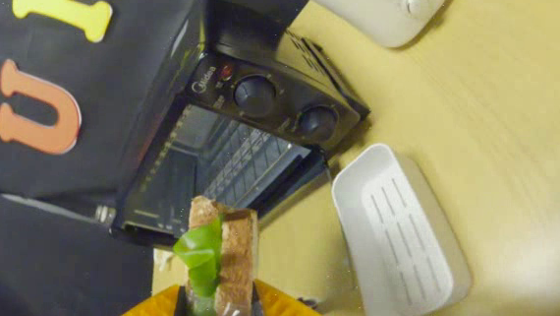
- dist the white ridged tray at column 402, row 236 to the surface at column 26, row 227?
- My estimate is 122cm.
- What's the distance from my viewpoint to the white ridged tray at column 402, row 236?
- 24cm from the camera.
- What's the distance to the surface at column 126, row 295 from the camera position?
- Looks like 101cm.
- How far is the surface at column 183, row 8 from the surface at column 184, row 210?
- ~49cm
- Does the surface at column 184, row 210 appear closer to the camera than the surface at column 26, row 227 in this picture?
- yep
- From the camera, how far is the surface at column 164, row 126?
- 28cm, roughly.
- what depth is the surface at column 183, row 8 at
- It's about 59cm away.
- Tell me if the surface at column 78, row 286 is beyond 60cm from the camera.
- yep
